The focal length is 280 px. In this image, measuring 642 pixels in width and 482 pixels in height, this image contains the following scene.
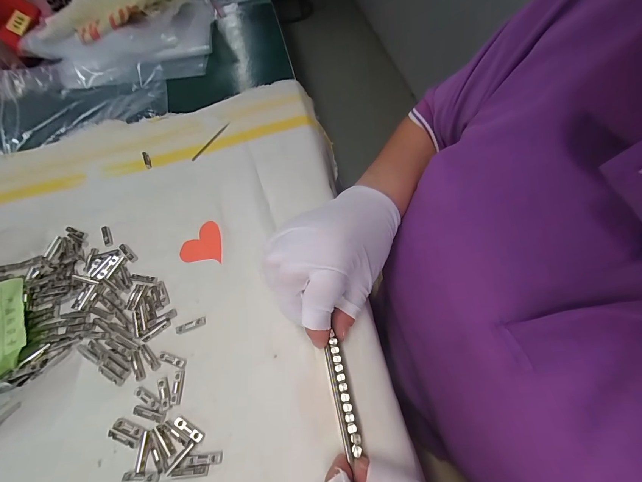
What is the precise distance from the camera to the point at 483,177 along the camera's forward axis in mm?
201

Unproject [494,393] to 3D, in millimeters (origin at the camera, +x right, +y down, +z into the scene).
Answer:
(108, 95, 176)

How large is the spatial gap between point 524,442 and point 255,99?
407mm

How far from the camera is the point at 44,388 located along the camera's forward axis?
21.9 cm

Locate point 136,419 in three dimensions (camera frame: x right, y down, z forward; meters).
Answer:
(-0.135, 0.130, 0.206)

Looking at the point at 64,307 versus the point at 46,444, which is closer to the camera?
the point at 46,444

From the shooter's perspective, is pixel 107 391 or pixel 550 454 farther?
pixel 107 391

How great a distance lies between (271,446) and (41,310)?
0.232 metres

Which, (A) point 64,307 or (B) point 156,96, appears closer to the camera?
(A) point 64,307

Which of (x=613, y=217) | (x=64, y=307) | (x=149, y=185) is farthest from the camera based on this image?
(x=149, y=185)

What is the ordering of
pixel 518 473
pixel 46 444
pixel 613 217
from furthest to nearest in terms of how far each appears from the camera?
1. pixel 46 444
2. pixel 518 473
3. pixel 613 217

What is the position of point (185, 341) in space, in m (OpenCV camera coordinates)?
(-0.111, 0.082, 0.231)

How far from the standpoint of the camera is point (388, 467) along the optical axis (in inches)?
6.64

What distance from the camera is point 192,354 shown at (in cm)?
22.7

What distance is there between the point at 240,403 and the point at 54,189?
1.035ft

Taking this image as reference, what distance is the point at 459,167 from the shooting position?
0.217 m

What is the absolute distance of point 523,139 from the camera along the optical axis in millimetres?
182

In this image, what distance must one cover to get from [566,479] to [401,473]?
8.4 centimetres

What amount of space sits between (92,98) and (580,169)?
21.01 inches

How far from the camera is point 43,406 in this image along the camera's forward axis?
213 mm

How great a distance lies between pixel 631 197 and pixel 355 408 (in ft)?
0.604

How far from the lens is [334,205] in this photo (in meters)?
0.245

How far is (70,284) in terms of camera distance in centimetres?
25.7
